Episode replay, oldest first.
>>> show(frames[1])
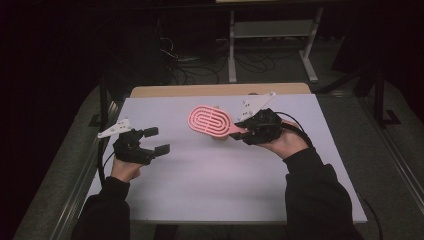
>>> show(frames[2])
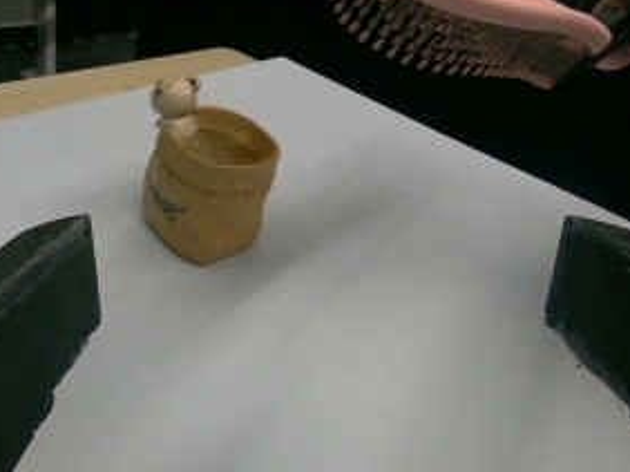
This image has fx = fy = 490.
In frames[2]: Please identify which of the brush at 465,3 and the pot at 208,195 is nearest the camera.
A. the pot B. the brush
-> B
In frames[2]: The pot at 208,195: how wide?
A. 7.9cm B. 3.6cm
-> A
